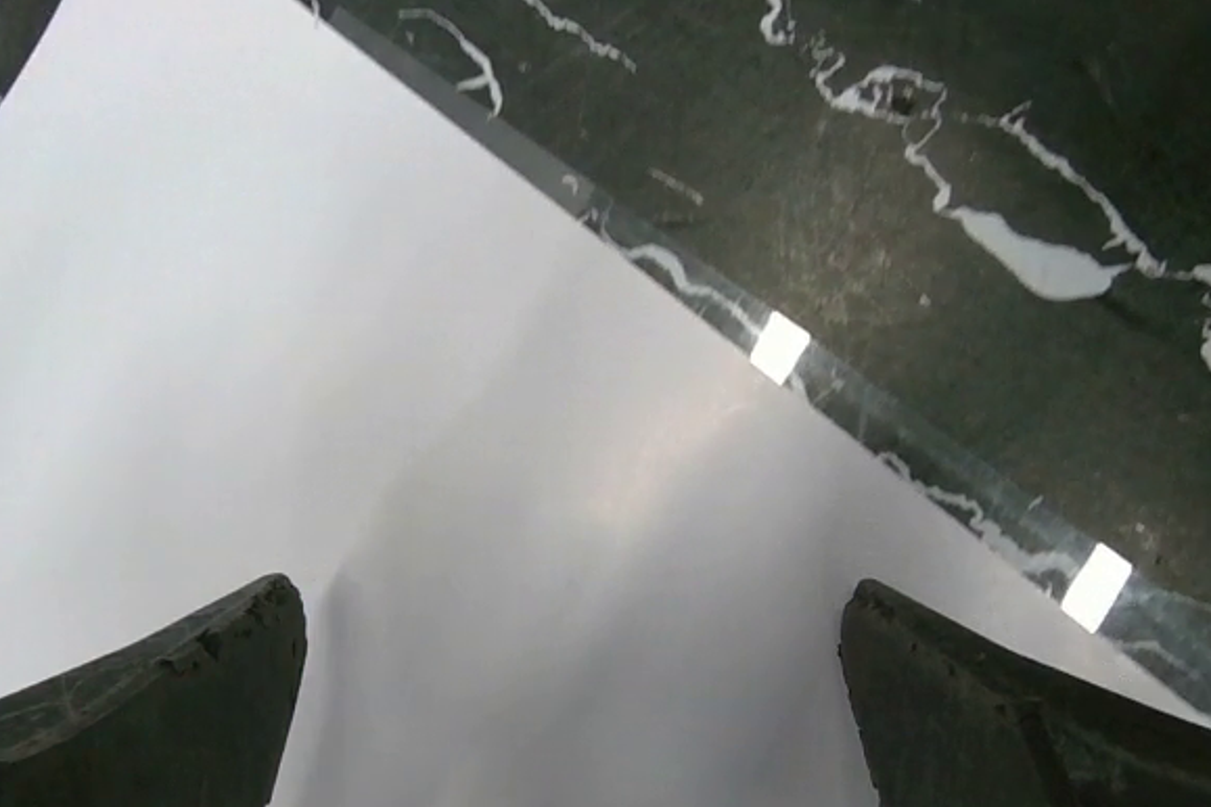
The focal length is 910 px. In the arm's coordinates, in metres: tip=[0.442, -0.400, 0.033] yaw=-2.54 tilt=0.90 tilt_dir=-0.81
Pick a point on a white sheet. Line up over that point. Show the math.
White sheet: at (245, 346)
Where the gripper would land: (583, 589)
Gap right in the picture ≈ -0.067 m
Gap up in the picture ≈ 0.044 m
Picture right, in the arm's axes = (cos(yaw), sin(yaw)) = (cos(-2.54), sin(-2.54)) = (-0.824, -0.566)
Picture up, in the arm's axes = (-sin(yaw), cos(yaw)) = (0.566, -0.824)
Move = gap right × picture right + gap up × picture up = -0.067 × (-0.824, -0.566) + 0.044 × (0.566, -0.824) = (0.080, 0.002) m
Goal = tip + move = (0.442, -0.400) + (0.080, 0.002) = (0.522, -0.398) m
Length of the move = √(0.080² + 0.002²) = 0.080 m
Lined up before moving (within 0.02 m)? 0.080 ≥ 0.02, so no
